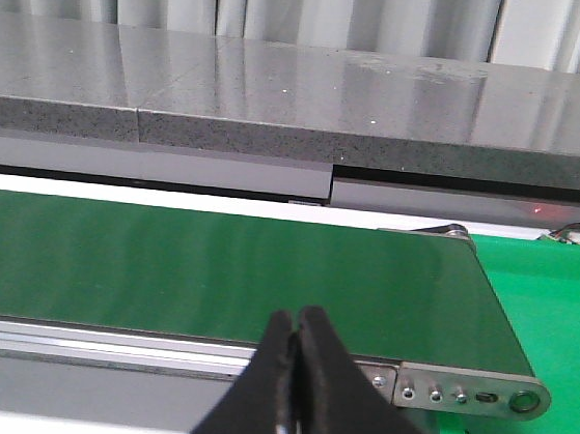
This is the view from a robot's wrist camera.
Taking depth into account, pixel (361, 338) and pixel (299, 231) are 5 inches apart.
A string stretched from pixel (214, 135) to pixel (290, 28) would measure 26 inches.
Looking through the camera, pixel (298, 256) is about 14 inches away.
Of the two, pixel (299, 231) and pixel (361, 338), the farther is pixel (299, 231).
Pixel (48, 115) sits 22 inches from the camera.
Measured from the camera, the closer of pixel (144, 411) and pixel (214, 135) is pixel (144, 411).
